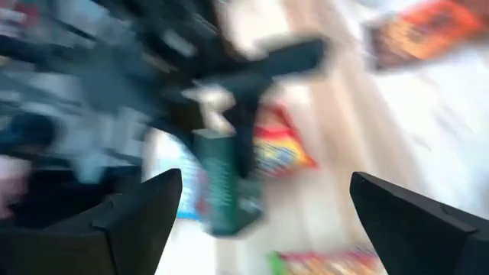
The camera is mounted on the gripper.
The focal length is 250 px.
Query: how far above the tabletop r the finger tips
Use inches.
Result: Approximately 7.5 inches
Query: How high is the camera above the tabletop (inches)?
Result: Approximately 11.3 inches
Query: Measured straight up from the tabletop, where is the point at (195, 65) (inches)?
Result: Approximately 7.7 inches
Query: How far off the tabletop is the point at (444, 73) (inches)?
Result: Approximately 0.0 inches
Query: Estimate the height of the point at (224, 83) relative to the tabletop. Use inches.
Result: Approximately 7.2 inches
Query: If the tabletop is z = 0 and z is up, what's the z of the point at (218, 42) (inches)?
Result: Approximately 7.7 inches
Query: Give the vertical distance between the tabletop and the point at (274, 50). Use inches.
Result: Approximately 7.6 inches
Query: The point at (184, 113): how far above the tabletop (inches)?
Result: Approximately 6.6 inches
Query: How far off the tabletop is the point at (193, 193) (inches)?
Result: Approximately 1.2 inches
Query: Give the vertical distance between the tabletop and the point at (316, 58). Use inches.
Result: Approximately 7.3 inches
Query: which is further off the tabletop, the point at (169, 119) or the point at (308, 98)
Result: The point at (169, 119)
